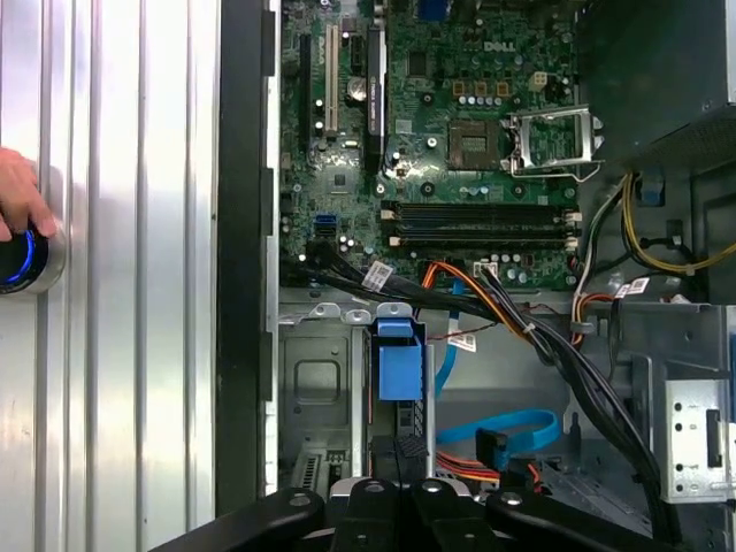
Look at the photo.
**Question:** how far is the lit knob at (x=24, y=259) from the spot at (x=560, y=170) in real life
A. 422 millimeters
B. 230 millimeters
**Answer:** A

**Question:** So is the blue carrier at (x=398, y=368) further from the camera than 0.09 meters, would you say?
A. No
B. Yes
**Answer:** B

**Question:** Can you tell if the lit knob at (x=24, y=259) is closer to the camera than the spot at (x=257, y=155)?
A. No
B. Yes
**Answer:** A

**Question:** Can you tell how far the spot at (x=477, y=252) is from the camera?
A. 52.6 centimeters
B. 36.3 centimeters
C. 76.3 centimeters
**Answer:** B

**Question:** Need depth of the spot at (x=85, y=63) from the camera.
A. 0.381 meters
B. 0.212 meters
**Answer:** A

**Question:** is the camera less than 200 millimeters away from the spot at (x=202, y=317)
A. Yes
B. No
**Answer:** B

